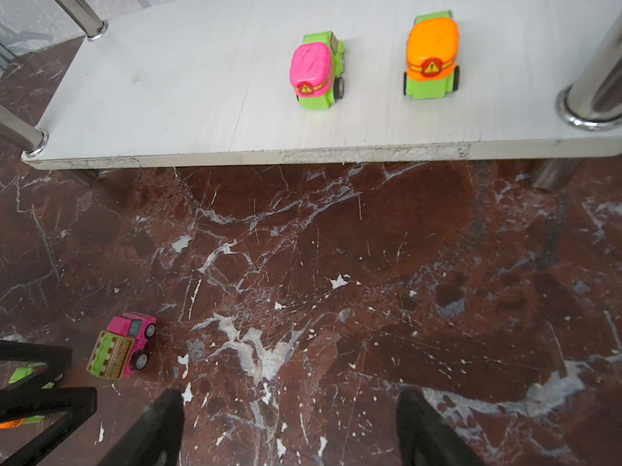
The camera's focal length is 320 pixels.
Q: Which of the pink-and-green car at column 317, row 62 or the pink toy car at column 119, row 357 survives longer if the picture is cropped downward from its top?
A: the pink toy car
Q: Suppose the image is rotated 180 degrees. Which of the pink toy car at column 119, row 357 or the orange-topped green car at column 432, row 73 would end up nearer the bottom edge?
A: the orange-topped green car
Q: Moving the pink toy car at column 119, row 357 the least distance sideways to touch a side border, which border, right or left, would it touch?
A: left
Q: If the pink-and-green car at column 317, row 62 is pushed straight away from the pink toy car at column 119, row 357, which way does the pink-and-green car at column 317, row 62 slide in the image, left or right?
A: right
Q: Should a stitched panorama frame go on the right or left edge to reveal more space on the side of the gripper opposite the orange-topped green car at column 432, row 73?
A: left
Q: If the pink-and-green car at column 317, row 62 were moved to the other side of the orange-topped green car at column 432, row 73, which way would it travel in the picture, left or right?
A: right
